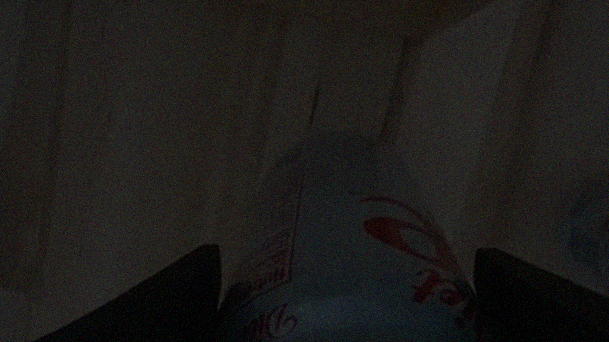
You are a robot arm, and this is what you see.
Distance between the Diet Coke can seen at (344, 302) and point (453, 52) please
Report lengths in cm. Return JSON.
{"estimate_cm": 19.0}
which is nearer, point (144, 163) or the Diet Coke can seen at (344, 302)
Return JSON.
{"estimate": "Diet Coke can seen at (344, 302)"}
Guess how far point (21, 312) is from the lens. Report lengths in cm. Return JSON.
{"estimate_cm": 28.1}
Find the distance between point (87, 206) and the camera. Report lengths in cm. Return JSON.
{"estimate_cm": 26.8}
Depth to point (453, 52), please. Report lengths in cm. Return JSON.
{"estimate_cm": 24.2}
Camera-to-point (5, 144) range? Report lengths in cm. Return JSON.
{"estimate_cm": 26.6}
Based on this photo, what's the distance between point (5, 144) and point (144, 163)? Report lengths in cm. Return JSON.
{"estimate_cm": 7.9}
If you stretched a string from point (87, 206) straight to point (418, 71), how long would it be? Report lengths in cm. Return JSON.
{"estimate_cm": 19.7}
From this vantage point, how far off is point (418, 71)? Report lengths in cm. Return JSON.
{"estimate_cm": 24.5}
